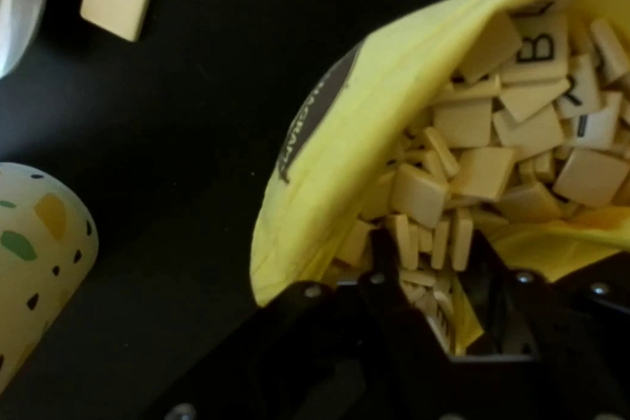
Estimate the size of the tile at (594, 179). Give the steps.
True size ≈ 2.0 cm
Endpoints: (564, 166), (617, 189)
Size in the image = √((617 − 564)² + (189 − 166)²) = 58 px
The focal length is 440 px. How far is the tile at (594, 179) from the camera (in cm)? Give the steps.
Depth = focal length × true size ÷ size in the image = 440 × 2.0 ÷ 58 = 15.2 cm
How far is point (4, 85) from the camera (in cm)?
16.2
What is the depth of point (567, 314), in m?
0.103
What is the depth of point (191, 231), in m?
0.186
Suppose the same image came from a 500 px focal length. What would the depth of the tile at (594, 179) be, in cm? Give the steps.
Depth = focal length × true size ÷ size in the image = 500 × 2.0 ÷ 58 = 17.2 cm
